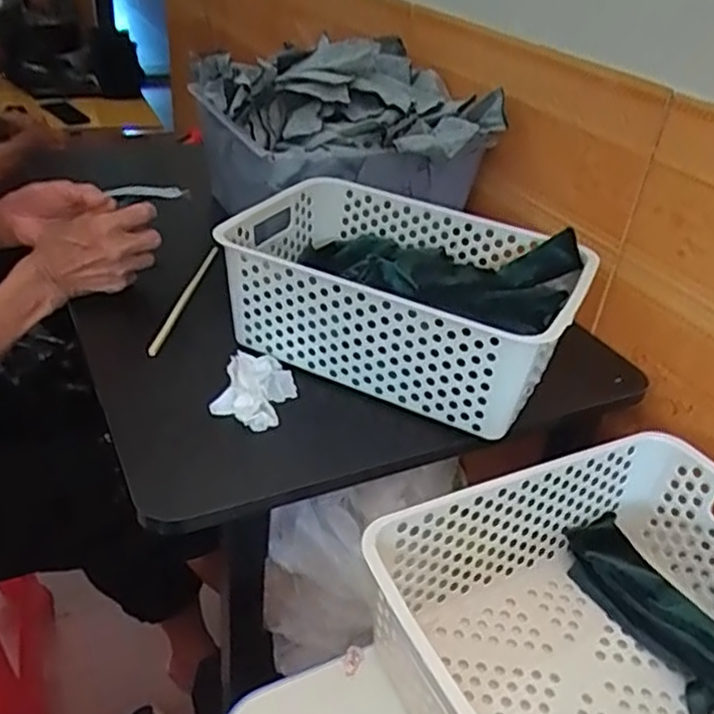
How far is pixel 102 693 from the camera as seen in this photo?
4.587ft

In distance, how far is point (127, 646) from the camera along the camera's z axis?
55.35 inches

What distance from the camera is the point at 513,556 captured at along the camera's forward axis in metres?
0.59

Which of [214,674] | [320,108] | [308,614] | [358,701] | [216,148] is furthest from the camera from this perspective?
[216,148]

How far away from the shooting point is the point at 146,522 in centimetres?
50.4

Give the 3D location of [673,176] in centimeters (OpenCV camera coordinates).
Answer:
(31.4, -17.9, 69.7)

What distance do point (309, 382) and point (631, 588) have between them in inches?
13.05

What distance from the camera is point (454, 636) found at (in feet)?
1.81

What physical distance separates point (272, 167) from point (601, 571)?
1.847 ft

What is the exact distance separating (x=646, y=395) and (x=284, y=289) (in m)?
0.40

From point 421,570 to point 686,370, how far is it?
1.192 feet

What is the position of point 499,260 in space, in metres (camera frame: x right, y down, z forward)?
(0.152, -0.103, 0.751)

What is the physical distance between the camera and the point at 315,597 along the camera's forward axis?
608 mm

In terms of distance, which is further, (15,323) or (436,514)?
(15,323)

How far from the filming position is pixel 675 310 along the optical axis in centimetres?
71.6

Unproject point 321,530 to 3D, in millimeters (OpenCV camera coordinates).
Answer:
(-29, 145, 590)

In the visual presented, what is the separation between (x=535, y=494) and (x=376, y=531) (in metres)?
0.16

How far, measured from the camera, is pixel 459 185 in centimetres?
94.6

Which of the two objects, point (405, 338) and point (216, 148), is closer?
point (405, 338)

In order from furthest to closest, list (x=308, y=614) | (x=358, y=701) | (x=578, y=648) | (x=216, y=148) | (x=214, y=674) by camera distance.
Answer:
(x=216, y=148)
(x=214, y=674)
(x=308, y=614)
(x=578, y=648)
(x=358, y=701)

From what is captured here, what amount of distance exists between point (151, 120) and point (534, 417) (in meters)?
2.44

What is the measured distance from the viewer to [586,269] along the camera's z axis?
0.66m

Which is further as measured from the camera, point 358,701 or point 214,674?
point 214,674
